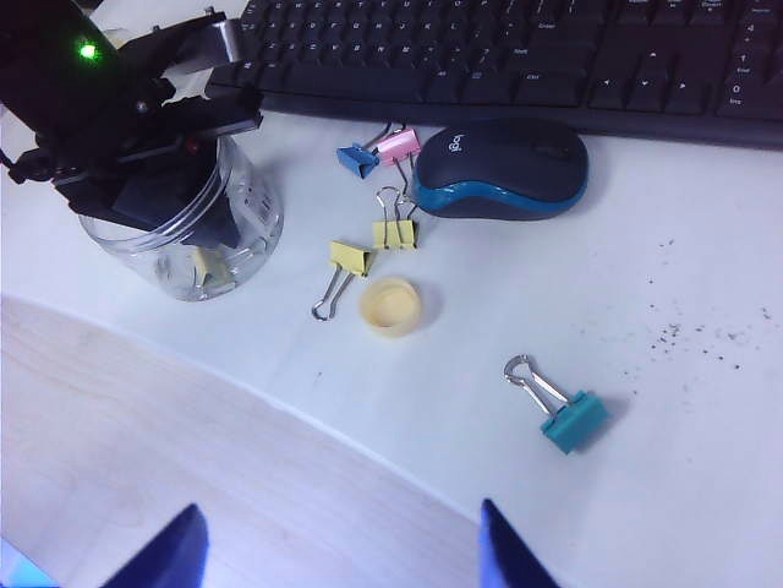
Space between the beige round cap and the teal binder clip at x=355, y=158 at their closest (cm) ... 9
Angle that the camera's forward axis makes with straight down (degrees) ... 35
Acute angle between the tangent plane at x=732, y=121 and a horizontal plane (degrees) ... 31
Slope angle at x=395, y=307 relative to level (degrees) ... 9
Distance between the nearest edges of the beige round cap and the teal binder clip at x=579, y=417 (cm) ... 6
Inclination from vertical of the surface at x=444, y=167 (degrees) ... 64
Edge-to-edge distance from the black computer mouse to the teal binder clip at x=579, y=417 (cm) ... 8
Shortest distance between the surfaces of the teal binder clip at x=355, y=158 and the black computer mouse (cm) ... 5
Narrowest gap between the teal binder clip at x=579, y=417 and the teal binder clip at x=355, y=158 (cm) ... 17
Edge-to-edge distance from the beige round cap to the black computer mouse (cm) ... 4
